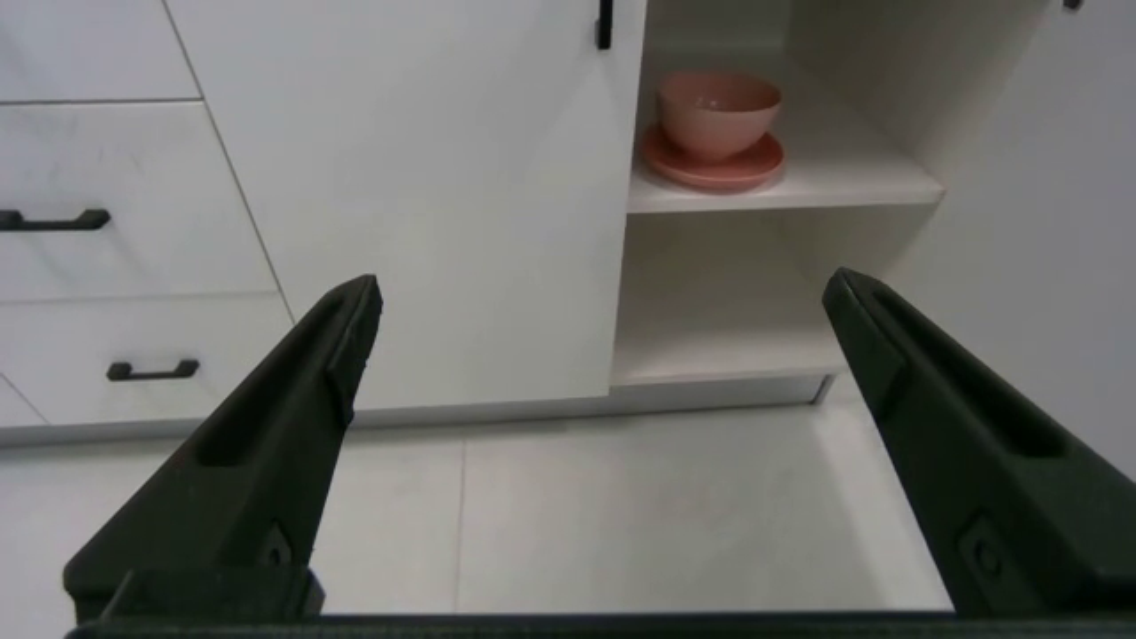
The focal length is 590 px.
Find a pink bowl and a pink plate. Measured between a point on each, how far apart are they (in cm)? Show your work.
Pink bowl: at (707, 123), depth ≈ 64.9 cm
Pink plate: at (748, 169), depth ≈ 67.3 cm
Gap across the image ≈ 6.9 cm
Depth gap = 67.3 − 64.9 = 2.4 cm
Distance = √(gap across the image² + depth gap²) = √(6.9² + 2.4²) = 7.3 cm
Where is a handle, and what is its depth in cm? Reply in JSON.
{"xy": [93, 219], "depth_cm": 57.2}
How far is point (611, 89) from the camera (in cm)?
54.6
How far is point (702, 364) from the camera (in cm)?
85.1
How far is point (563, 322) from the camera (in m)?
0.726
